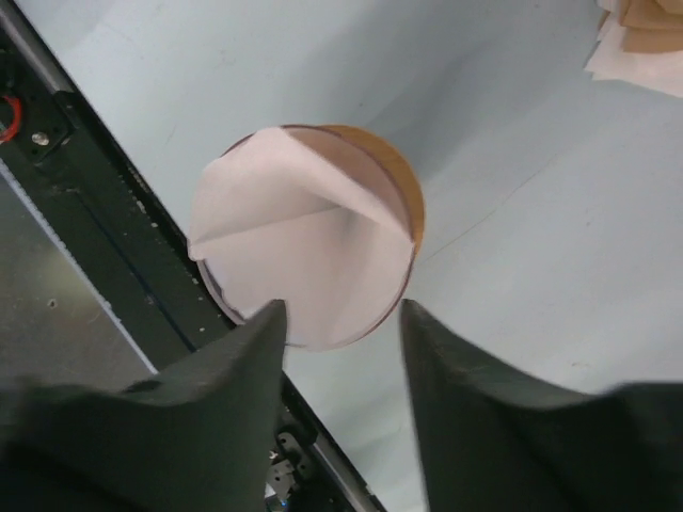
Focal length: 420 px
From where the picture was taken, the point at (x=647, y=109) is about 346 mm away.
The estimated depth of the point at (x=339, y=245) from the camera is 264 mm.
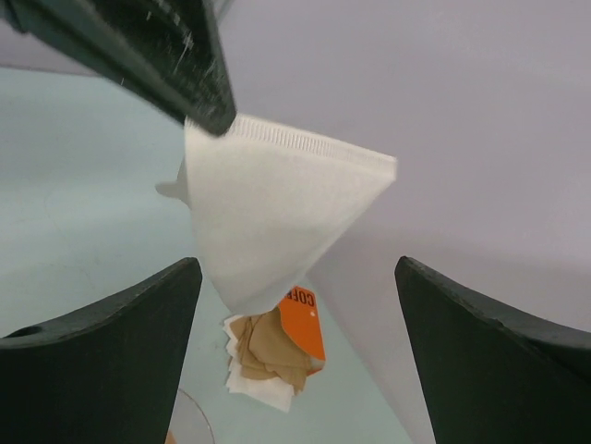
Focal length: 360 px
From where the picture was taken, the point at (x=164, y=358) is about 112 mm away.
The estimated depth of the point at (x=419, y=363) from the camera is 122 mm.
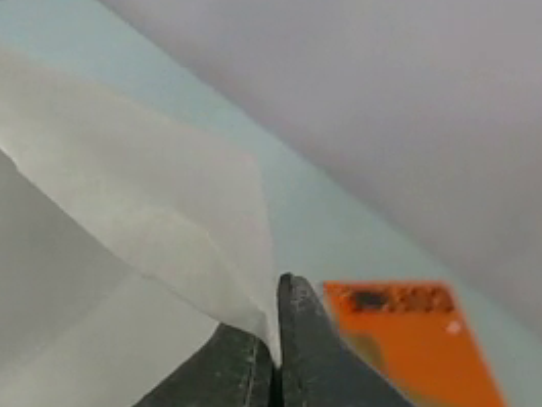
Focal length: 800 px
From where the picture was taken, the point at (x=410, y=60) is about 710 mm away.
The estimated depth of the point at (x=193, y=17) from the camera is 855 mm.
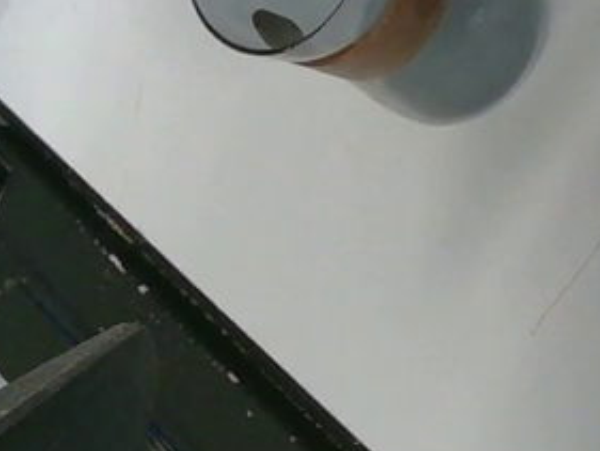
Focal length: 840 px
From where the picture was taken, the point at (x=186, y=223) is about 458 mm away.
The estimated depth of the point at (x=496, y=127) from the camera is 354 mm.
